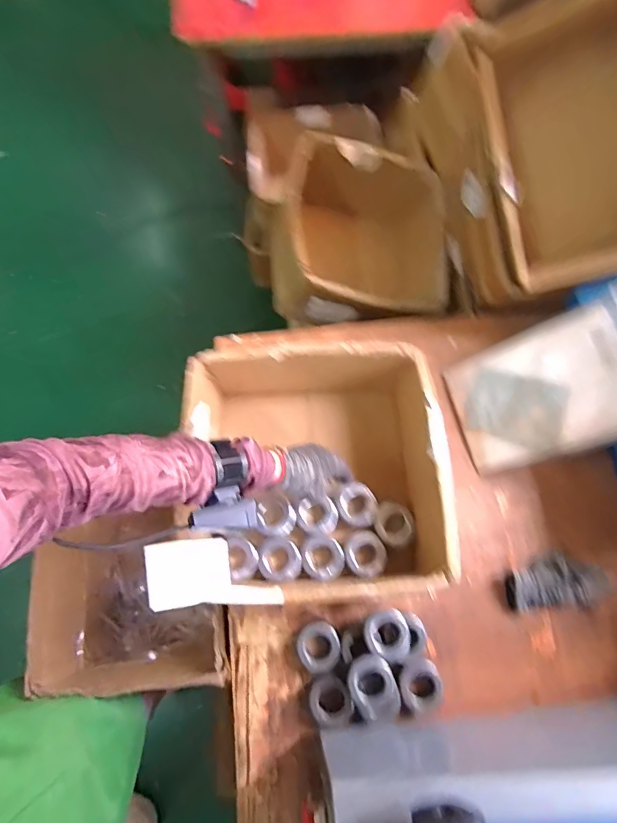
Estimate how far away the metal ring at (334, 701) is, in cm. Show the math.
Edge pixels: (331, 673), (331, 728)
True span ≈ 7.5 cm
Apparent span = 728 - 673 = 55 px
Focal length ≈ 440 px
Distance from the camera = focal length × true span / apparent span = 440 × 7.5 / 55 = 60.0 cm
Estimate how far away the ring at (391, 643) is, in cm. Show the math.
Edge pixels: (391, 608), (391, 664)
True span ≈ 7.6 cm
Apparent span = 664 - 608 = 56 px
Distance from the camera = focal length × true span / apparent span = 440 × 7.6 / 56 = 59.7 cm
